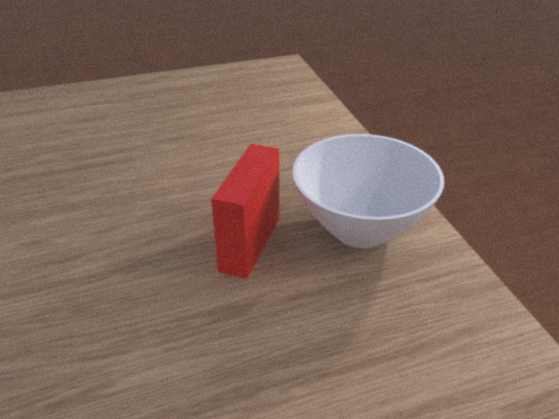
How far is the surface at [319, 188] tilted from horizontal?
~57 degrees
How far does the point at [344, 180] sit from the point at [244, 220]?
~170 mm
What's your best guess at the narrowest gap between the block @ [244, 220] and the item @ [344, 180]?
~16 mm
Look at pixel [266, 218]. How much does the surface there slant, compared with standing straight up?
~0 degrees
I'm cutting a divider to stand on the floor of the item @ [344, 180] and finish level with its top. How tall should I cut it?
~72 mm
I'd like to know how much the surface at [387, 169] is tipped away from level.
~60 degrees
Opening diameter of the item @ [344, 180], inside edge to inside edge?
~148 mm
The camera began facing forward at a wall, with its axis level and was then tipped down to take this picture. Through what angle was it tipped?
~38 degrees
